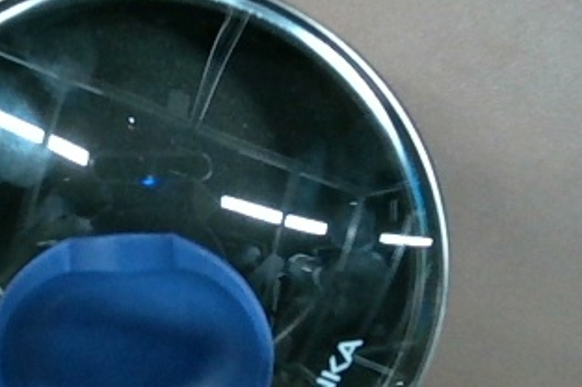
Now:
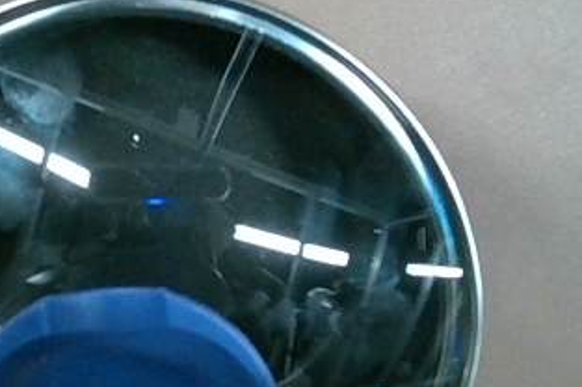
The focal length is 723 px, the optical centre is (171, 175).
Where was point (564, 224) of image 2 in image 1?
[516, 189]
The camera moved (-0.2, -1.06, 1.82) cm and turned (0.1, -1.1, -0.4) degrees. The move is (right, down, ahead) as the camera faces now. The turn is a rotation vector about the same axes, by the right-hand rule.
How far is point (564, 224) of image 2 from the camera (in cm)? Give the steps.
Same point in image 1: (516, 189)
Lens distortion: small
Without the rotation = (516, 189) rotated by (-0.1, 1.1, 0.4) degrees = (533, 193)
Shift in x = 533 - 564 = -31 px
Pixels from centre = 533 - 171 = 362 px
Depth = (focal length × move right - pixels from centre × move ahead) / shift = (723 × (-0.2) - 362 × 1.82) / (-31) = (-144.6 - 658.84) / (-31) = -803.44 / (-31) = 25.9 cm
